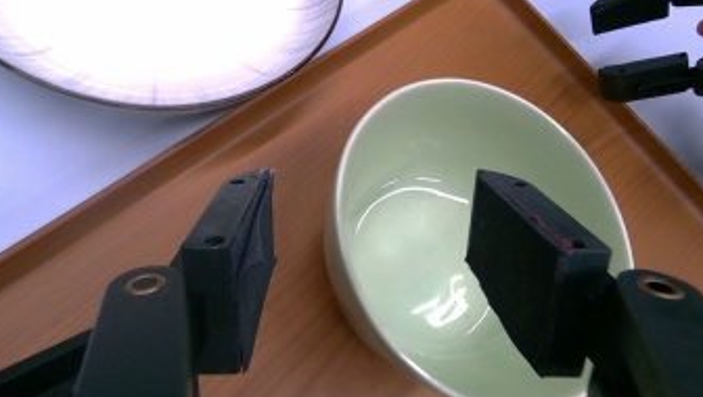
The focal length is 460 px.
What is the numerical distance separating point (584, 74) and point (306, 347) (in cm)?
25.3

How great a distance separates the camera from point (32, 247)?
15.7 centimetres

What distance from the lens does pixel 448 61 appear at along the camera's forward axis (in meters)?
0.276

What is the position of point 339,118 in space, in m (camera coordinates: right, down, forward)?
(-0.006, -0.042, 0.234)

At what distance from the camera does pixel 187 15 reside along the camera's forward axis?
8.61 inches

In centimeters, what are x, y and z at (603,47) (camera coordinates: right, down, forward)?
(18.6, -11.3, 34.1)

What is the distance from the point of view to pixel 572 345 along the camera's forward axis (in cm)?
7.8

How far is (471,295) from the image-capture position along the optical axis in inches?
8.61

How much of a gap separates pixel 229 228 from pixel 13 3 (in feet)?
0.616

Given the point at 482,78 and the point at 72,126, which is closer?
the point at 72,126

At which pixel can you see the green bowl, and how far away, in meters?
(429,207), 0.222 meters

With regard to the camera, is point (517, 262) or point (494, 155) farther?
point (494, 155)

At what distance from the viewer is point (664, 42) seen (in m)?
0.369

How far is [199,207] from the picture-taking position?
0.631 ft

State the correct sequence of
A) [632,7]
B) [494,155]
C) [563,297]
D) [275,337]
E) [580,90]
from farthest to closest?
[580,90] > [632,7] > [494,155] > [275,337] > [563,297]

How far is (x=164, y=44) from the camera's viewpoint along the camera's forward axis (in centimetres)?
20.9

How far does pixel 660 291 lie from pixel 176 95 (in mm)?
185

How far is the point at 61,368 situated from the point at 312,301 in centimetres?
13.7
